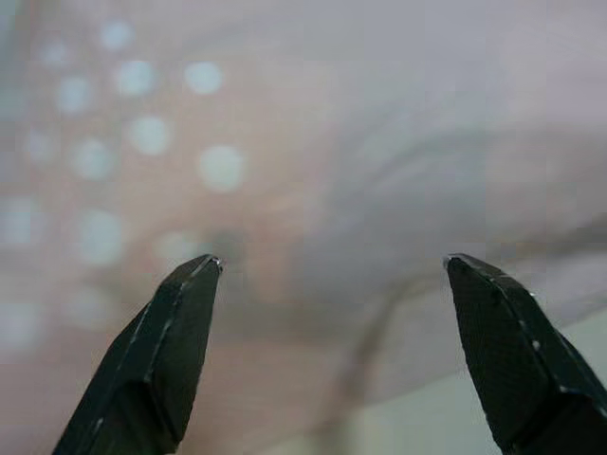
[request] Estimate the camera's range to the surface at x=279, y=406. (Unit: centimetres) Tell me briefly.
[reply] The surface at x=279, y=406 sits about 14.6 centimeters away.
[request] How far does the camera sit from the surface at x=164, y=345? (Unit: centimetres) Tell me briefly.
[reply] Depth: 7.0 centimeters.
[request] Please report the distance between the lens and the surface at x=75, y=266. (Unit: centimetres) Tell me briefly.
[reply] It's roughly 10.9 centimeters from the lens.
[request] Is the surface at x=169, y=294 farther from the camera than the surface at x=411, y=136?
[reply] No.
[request] What's the distance between the surface at x=164, y=345 and the surface at x=163, y=384? (Unit: centimetres) Tell me briefly.
[reply] The distance is about 0.7 centimeters.
[request] what depth is the surface at x=163, y=384 at
(Unit: centimetres) Tell me briefly.
[reply] 6.9 centimeters from the camera.
[request] In three-dimensional space, how far apart are the surface at x=279, y=406 and the surface at x=573, y=285? (Unit: centimetres) Tell me briefly.
[reply] Best guess: 13.2 centimeters.
[request] Next, the distance between the surface at x=169, y=294 and the surface at x=75, y=266. (Unit: centimetres) Tell me briefly.
[reply] About 4.7 centimeters apart.
